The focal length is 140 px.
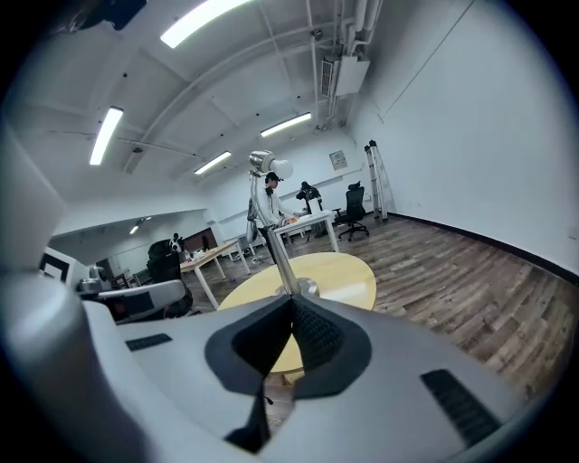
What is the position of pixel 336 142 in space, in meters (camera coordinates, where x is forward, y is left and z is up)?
(3.720, -1.446, 2.695)

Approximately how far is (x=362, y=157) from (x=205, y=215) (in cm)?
592.7

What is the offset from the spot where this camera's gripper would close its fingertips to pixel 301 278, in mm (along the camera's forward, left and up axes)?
(333, -44, -116)

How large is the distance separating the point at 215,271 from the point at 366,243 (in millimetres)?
3913

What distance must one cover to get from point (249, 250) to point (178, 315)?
352.5 centimetres

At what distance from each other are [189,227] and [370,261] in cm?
659.2

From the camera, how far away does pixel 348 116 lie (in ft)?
10.11

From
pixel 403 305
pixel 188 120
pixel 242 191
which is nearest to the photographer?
pixel 403 305

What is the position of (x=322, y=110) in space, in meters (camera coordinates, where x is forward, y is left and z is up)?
(2.889, -0.842, 3.120)

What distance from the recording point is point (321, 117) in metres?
3.12

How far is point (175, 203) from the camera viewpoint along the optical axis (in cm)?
360.1

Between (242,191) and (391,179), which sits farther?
(242,191)

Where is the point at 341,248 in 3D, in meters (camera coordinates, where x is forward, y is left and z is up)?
(2.411, -0.938, -0.361)

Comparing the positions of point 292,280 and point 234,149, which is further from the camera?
point 234,149

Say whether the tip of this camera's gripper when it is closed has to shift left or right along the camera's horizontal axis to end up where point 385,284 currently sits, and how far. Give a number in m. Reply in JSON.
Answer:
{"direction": "right", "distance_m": 0.958}

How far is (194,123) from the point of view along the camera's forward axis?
2178 mm

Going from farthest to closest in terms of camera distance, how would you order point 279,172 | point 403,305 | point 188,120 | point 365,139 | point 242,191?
point 242,191
point 365,139
point 188,120
point 403,305
point 279,172

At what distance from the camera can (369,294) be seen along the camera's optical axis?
307mm

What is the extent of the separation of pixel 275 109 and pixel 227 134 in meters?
1.40

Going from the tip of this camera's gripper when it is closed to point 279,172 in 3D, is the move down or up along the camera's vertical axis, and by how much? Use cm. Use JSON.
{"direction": "up", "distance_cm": 20.3}

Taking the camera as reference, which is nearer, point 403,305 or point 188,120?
point 403,305

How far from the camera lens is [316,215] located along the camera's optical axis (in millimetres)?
1927

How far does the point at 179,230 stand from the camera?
207.08 inches

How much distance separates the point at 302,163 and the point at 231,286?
12.901ft

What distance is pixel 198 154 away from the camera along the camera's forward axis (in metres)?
3.25

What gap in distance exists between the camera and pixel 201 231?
5204 millimetres

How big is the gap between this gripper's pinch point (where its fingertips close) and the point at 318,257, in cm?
58.4
